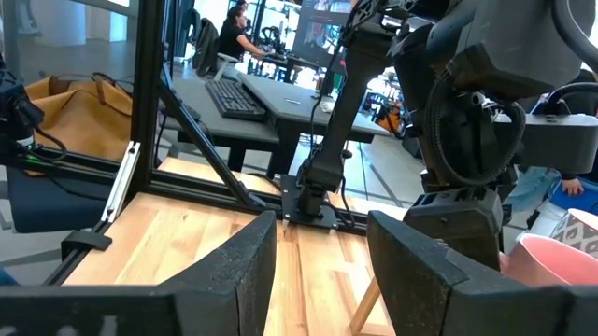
Is pixel 147,219 at less than 0.4 m from the camera?
(1) No
(2) Yes
-> (1)
Is pixel 519,131 located more distant from the camera compared to pixel 183,152?
(1) No
(2) Yes
-> (1)
So how far away from us is pixel 77,226 in this picture?
(1) 0.943 m
(2) 0.474 m
(3) 1.877 m
-> (1)
I'd like to know the distance between pixel 147,219 and pixel 519,131.
(1) 0.266 m
(2) 0.554 m
-> (2)
What's the spatial distance between pixel 206,118 and pixel 490,94?
(1) 1.323 m
(2) 3.169 m
(3) 0.855 m
(4) 2.048 m
-> (3)
How far off is pixel 206,118 from whoever took this picture?
(1) 1.992 m
(2) 0.939 m
-> (2)
Of pixel 490,94 and pixel 582,59, which is a longer way from the camera?
(1) pixel 490,94
(2) pixel 582,59
-> (1)
